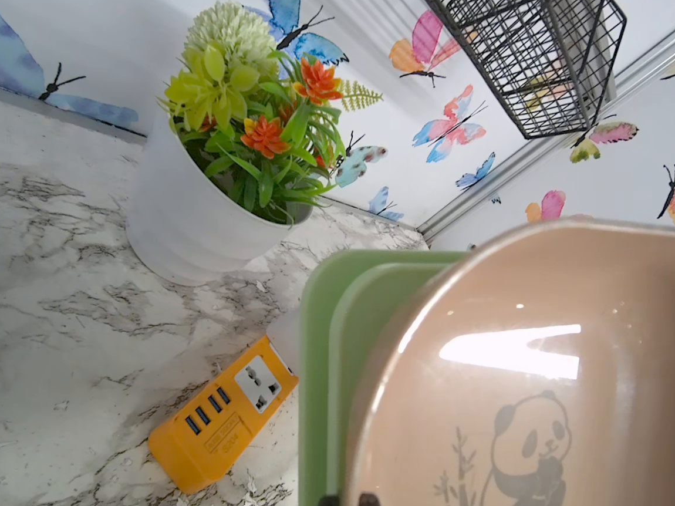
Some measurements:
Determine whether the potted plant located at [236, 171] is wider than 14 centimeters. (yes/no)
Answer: no
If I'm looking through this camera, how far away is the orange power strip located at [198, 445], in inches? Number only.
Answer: 10.0
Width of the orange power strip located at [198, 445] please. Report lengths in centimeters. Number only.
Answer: 4.9
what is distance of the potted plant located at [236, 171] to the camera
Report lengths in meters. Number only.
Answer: 0.263
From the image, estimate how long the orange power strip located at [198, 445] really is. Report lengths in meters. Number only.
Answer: 0.118
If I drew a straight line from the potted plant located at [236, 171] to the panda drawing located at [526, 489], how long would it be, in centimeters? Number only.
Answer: 22.9
